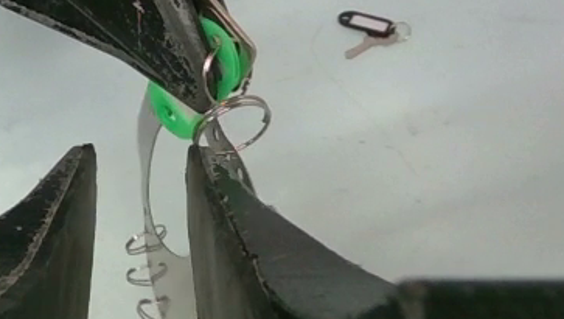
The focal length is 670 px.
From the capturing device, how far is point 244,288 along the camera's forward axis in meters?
0.078

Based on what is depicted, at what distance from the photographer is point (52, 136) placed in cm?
49.3

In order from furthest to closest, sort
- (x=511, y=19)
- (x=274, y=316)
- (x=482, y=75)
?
(x=511, y=19) > (x=482, y=75) > (x=274, y=316)

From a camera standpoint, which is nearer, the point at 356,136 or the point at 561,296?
the point at 561,296

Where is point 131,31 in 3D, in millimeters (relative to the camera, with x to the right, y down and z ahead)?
(-41, -34, 175)

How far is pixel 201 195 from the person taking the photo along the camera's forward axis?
122 millimetres

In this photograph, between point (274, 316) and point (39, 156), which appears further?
point (39, 156)

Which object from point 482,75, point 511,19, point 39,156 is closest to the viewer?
point 39,156

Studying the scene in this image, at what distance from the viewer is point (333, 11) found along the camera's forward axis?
60.3 cm

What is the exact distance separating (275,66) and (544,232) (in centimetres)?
22.3

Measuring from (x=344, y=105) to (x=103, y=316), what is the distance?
0.243m

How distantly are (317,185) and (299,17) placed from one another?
0.180 meters

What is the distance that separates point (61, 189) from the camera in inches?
4.28

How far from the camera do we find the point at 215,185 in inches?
4.53

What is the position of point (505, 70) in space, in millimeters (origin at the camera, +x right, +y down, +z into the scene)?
(172, -72, 569)

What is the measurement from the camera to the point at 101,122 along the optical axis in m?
0.504

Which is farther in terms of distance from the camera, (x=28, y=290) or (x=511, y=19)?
(x=511, y=19)

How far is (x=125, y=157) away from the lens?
48.6cm

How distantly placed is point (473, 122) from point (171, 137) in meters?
0.223

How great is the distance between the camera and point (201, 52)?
168 millimetres

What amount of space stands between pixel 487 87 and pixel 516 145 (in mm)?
57

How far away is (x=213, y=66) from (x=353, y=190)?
1.062ft

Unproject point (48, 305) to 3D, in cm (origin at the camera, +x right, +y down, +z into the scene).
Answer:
(-2.7, 1.7, 7.5)
